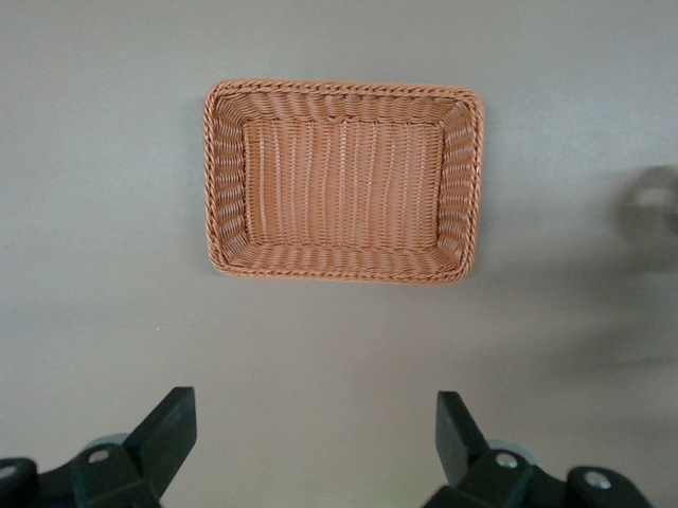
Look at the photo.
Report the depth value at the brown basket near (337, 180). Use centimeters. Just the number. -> 57.0
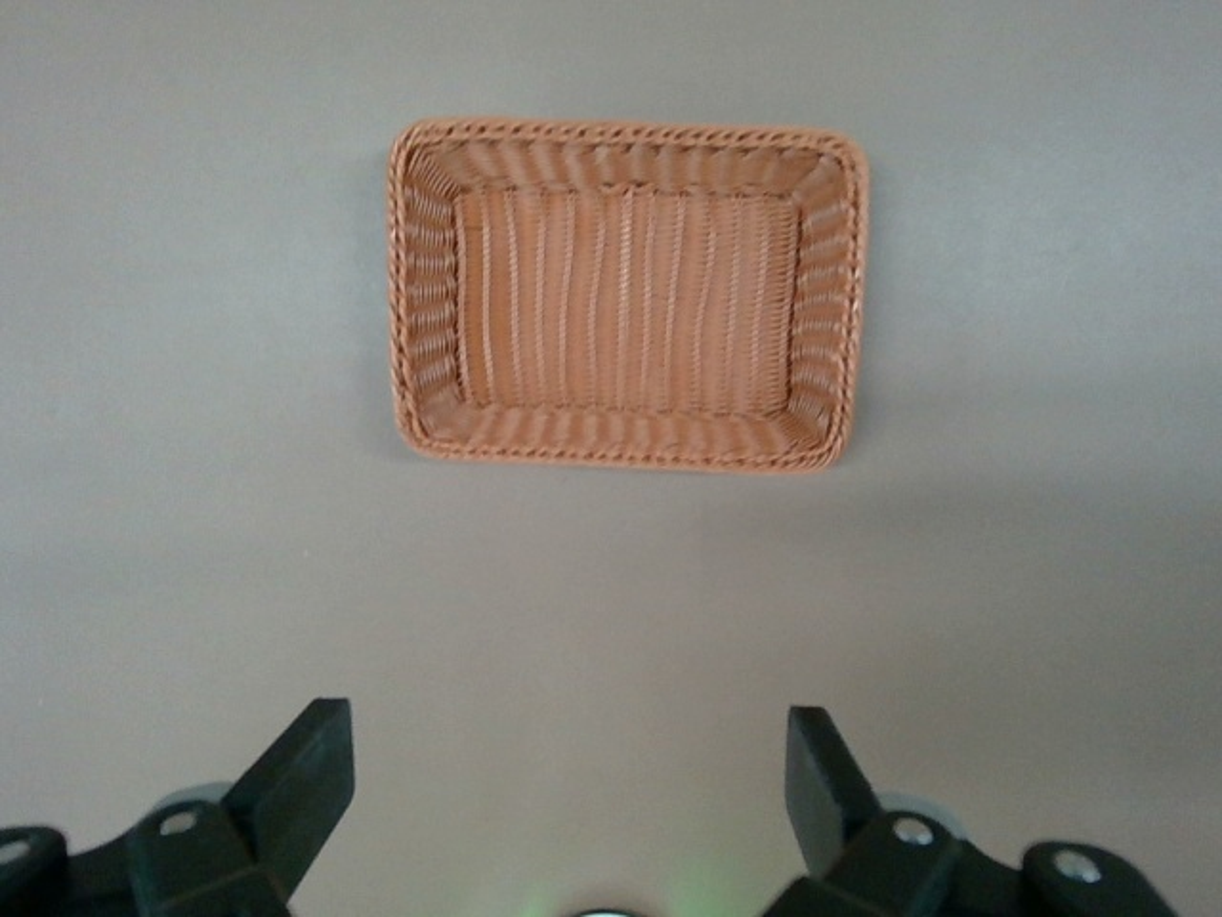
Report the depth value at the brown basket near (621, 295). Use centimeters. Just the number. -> 59.6
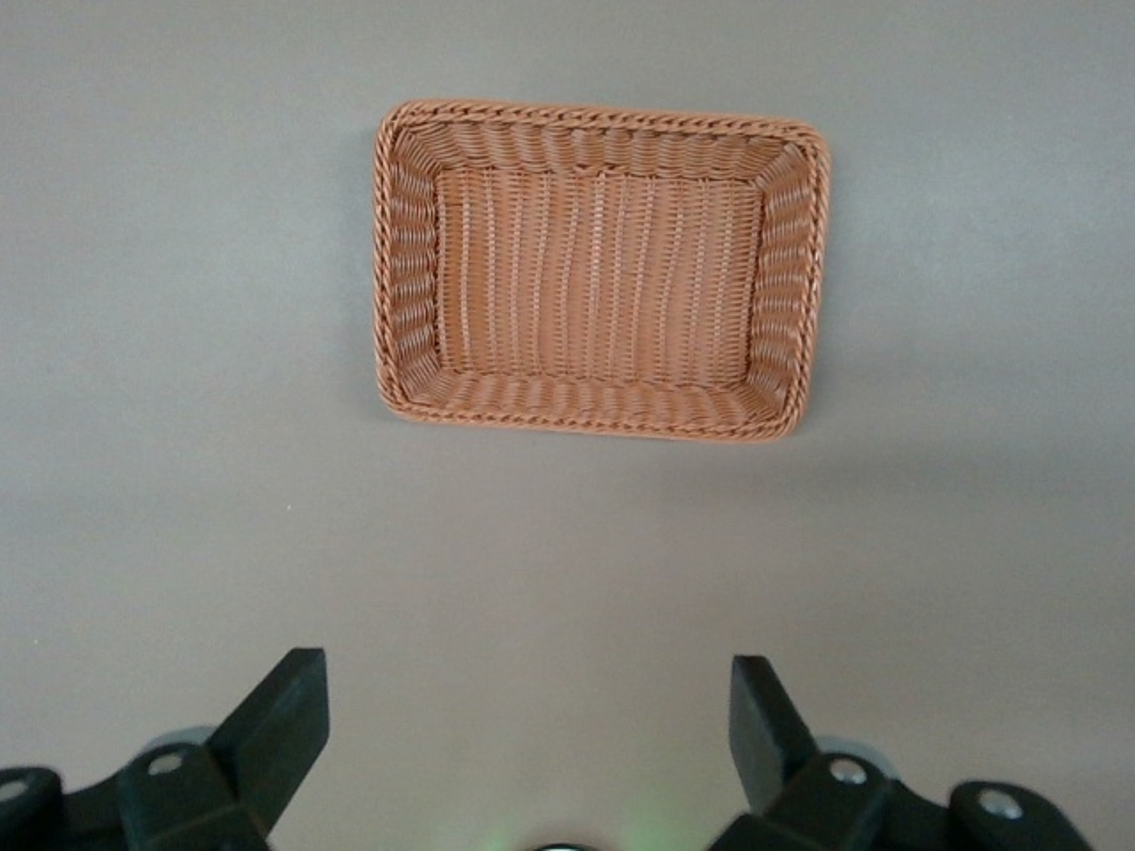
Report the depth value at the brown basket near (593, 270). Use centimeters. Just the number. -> 58.7
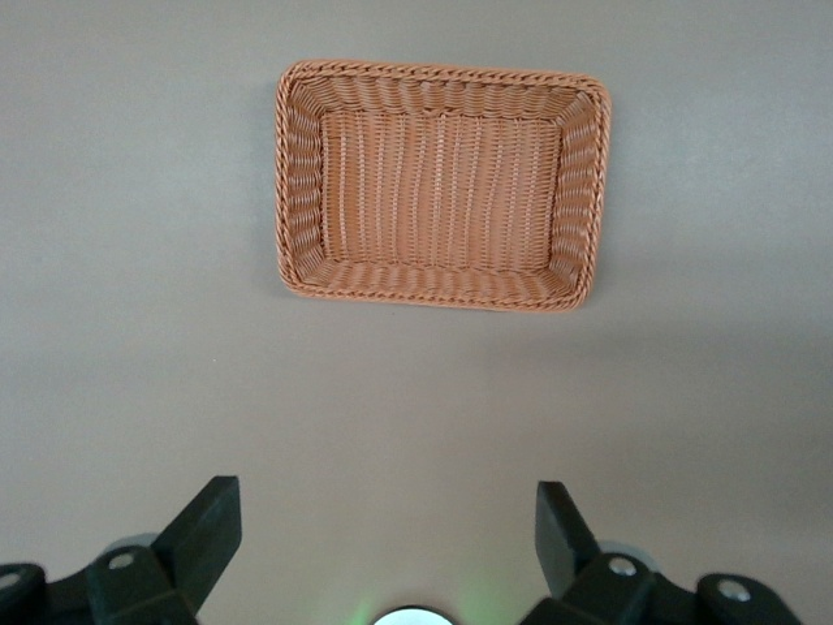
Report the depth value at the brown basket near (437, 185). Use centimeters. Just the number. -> 58.7
